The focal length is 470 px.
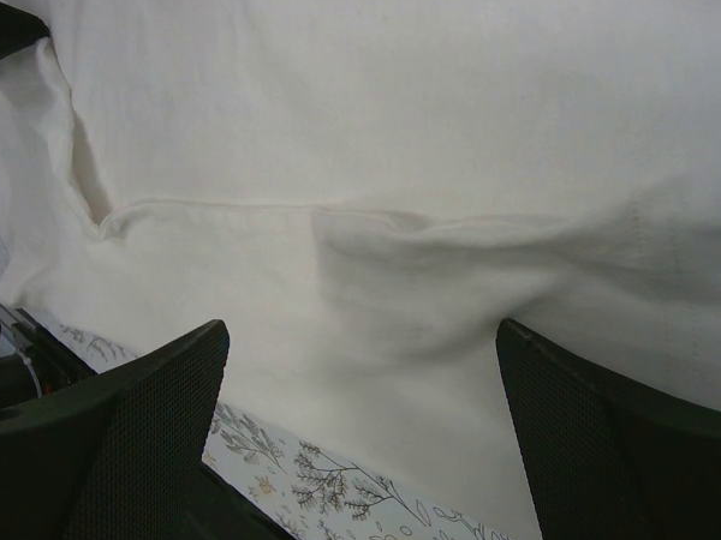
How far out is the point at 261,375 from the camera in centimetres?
25.3

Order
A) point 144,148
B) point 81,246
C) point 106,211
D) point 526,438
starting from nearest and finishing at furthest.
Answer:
1. point 526,438
2. point 144,148
3. point 106,211
4. point 81,246

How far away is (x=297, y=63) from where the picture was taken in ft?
0.615

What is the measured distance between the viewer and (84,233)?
373mm

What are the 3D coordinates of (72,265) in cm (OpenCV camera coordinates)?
(-24.9, -0.4, 40.7)

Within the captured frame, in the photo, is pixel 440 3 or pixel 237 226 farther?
pixel 237 226

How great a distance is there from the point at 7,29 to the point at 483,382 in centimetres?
36.9

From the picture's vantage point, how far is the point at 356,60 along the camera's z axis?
0.168m

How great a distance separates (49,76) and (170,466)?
0.344 metres

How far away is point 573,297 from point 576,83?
0.193ft

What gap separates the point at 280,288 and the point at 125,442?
0.141 meters

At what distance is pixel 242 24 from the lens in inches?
8.01

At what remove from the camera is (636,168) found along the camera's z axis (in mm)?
119

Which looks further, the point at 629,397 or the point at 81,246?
the point at 81,246

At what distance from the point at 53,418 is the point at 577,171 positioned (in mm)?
130

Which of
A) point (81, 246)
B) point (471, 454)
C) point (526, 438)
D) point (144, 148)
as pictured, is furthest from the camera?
point (81, 246)

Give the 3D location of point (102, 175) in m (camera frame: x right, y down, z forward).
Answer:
(-0.181, -0.066, 0.330)

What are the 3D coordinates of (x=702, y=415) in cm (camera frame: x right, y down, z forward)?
(5.5, 2.3, 7.4)

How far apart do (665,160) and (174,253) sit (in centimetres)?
25.4

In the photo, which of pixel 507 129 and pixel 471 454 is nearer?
pixel 507 129

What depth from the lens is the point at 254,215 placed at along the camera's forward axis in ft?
0.743

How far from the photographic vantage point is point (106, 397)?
0.278 feet

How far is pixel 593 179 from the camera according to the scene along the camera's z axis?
126 mm
